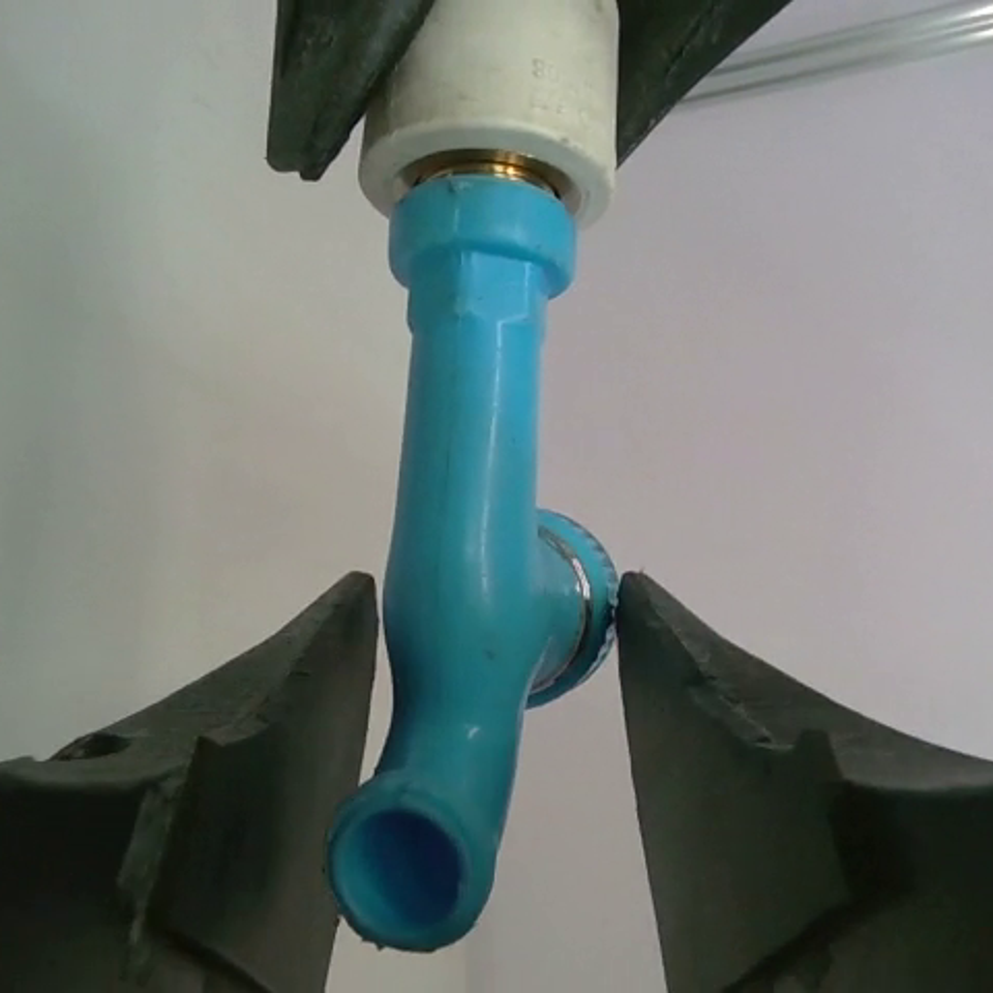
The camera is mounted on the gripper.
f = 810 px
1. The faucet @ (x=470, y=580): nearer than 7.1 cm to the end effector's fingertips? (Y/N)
Y
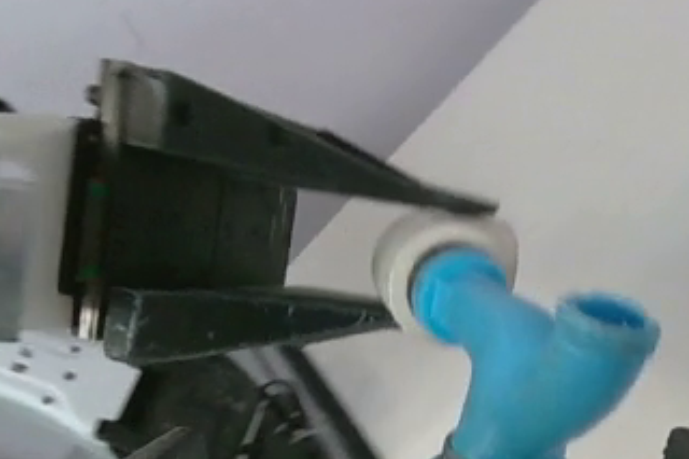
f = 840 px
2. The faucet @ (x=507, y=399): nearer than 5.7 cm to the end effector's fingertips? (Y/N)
Y
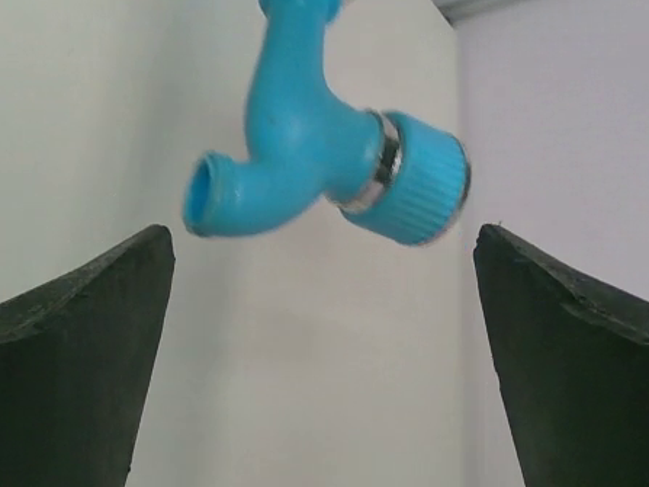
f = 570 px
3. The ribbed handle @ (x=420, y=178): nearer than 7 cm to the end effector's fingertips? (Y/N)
Y
